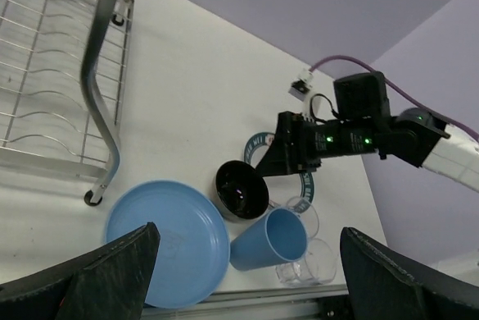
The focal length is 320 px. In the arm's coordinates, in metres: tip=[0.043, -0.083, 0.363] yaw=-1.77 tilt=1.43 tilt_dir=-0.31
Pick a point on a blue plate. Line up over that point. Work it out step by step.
Blue plate: pixel (193, 250)
Spot straight below the gripper: (81, 316)
Error right in the picture ≈ 0.140 m
Error up in the picture ≈ 0.116 m
Picture right, in the arm's axes = (cos(yaw), sin(yaw)) = (cos(-1.77), sin(-1.77)) = (-0.198, -0.980)
Picture up, in the arm's axes = (-sin(yaw), cos(yaw)) = (0.980, -0.198)
Move = error right · picture right + error up · picture up = 0.140 · (-0.198, -0.980) + 0.116 · (0.980, -0.198) = (0.086, -0.160) m
New position = tip + move = (0.043, -0.083) + (0.086, -0.160) = (0.129, -0.243) m
Length of the move = √(0.086² + (-0.160)²) = 0.182 m
Already lined up (within 0.02 m)? 0.182 ≥ 0.02, so no
